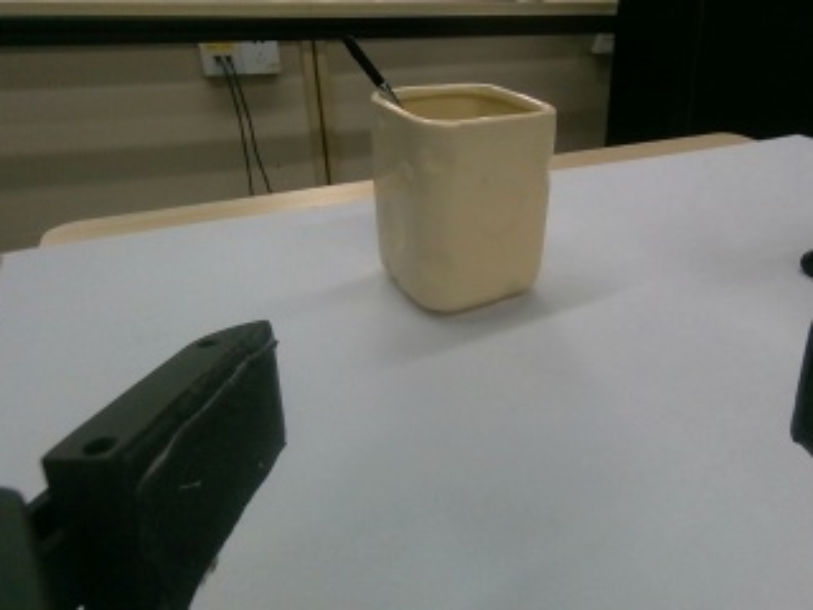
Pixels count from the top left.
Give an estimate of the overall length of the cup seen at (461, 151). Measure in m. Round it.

0.13 m

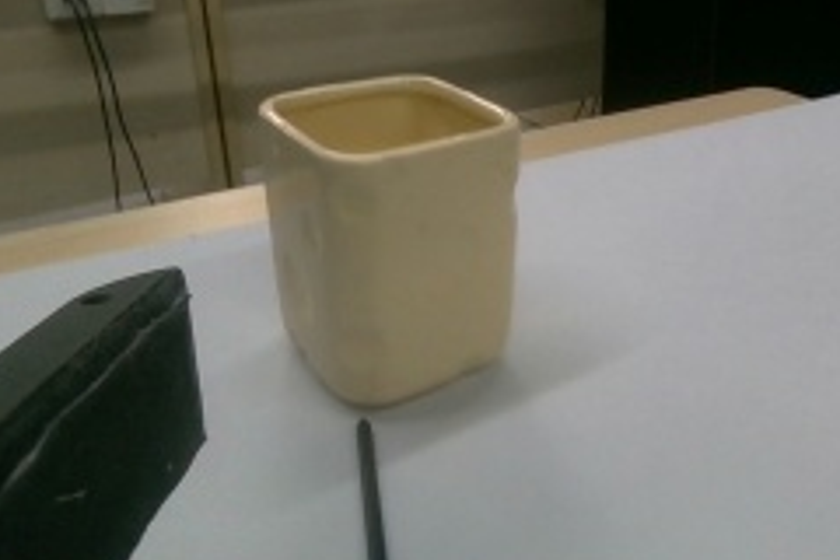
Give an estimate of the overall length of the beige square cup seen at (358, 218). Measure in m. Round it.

0.13 m

